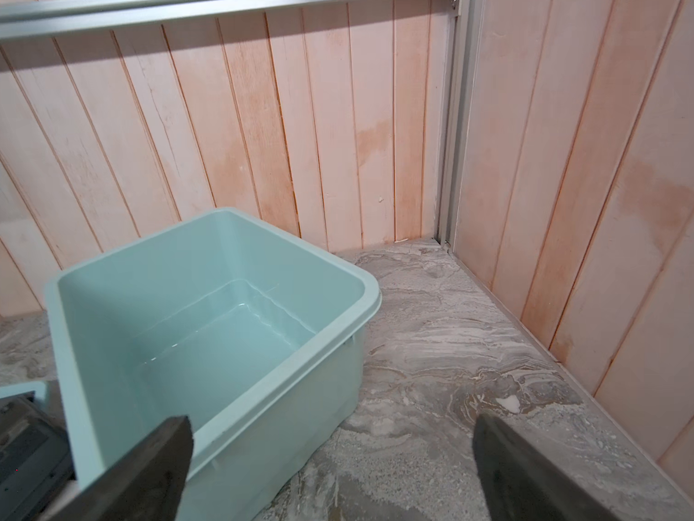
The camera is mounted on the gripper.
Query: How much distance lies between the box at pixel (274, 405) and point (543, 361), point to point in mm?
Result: 315
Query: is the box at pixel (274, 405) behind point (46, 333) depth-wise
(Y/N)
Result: N
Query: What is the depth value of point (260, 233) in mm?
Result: 368
